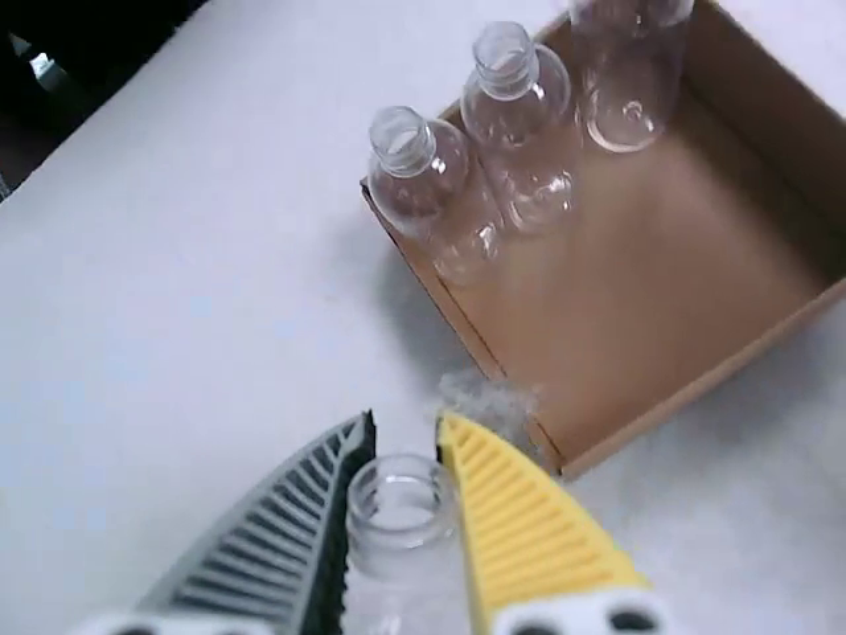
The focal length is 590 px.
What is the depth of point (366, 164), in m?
0.331
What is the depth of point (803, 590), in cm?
23.0
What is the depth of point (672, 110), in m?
0.278
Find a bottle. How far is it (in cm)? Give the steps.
Position in the image: (518, 109)
Endpoints: (470, 135), (573, 116)
Size in the image = √((573 - 470)² + (135 - 116)²) = 105 px
Real size ≈ 3.9 cm
Distance = focal length · real size / size in the image = 590 · 3.9 / 105 = 21.9 cm
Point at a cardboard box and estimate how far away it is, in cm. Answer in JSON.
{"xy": [703, 250], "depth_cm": 27.3}
